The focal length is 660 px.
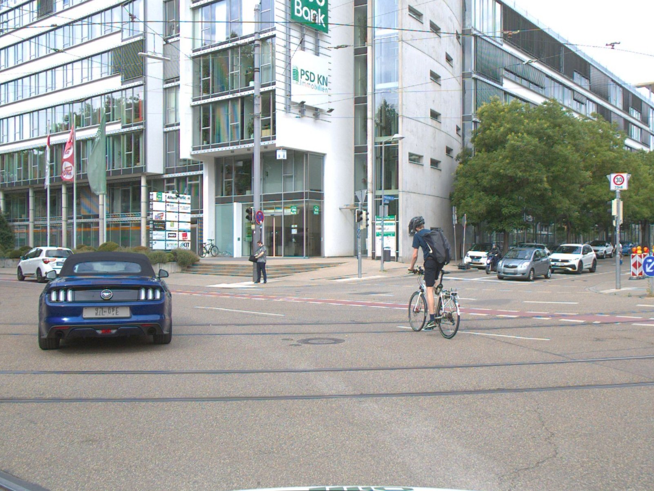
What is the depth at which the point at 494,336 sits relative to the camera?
11.0m

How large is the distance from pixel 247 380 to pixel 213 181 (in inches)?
1584

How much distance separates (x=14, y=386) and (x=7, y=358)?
2.08 m

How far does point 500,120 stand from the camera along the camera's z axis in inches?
1692

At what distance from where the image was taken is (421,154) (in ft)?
138

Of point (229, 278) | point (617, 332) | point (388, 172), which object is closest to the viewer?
point (617, 332)

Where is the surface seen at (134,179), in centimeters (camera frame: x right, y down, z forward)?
(-1526, -500, 5238)

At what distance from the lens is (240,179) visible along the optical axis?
4870 cm

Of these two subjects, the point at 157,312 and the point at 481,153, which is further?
the point at 481,153

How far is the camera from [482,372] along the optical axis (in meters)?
7.79

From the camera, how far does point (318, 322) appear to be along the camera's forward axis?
13.4 metres

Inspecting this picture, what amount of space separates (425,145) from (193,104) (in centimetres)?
1596

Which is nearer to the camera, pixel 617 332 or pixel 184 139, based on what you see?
pixel 617 332

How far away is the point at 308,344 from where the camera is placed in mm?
10146

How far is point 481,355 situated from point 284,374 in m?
2.94

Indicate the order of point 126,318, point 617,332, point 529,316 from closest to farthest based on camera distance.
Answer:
point 126,318, point 617,332, point 529,316

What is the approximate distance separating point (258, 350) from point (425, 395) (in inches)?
140

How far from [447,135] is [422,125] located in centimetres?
509

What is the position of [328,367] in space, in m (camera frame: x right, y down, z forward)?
(0.01, 1.44, 8.22)

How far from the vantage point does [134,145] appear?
5245cm

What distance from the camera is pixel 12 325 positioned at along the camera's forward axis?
42.5 feet

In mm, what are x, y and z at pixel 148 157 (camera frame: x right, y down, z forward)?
(-13209, -6235, 48853)
